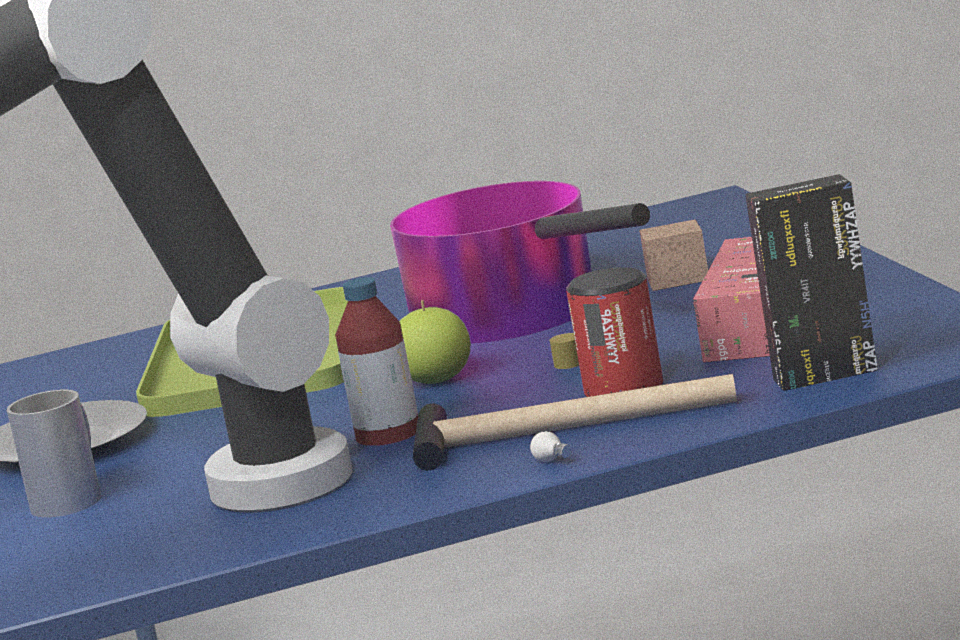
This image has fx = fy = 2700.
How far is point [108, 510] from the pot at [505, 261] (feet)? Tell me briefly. Roughly 1.7 feet in a straight line.
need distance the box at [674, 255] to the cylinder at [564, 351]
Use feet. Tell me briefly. Straight line: 0.8 feet.
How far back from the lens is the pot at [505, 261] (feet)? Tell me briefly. I'd say 8.9 feet.
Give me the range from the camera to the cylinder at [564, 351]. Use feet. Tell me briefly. The depth is 8.5 feet.
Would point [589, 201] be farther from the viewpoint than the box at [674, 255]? yes
